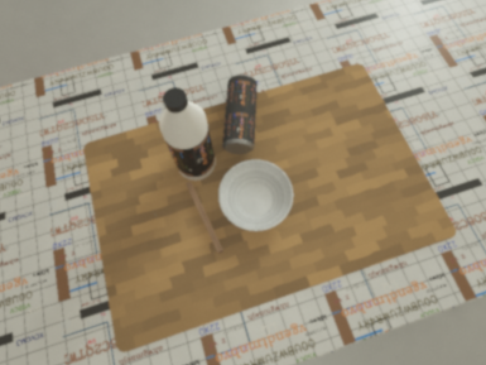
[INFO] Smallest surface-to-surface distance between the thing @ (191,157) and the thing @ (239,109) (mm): 17mm
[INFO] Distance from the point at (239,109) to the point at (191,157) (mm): 131mm
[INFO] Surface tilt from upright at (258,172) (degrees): 49 degrees
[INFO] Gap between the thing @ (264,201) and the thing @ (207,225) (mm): 31mm
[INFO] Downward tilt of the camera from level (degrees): 69 degrees
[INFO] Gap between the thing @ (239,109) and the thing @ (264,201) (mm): 21mm
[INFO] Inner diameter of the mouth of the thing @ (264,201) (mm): 111mm
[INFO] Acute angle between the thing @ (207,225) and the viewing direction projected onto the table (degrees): 22 degrees
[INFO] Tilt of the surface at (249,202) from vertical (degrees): 90 degrees
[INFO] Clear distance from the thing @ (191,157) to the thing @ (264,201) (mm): 31mm
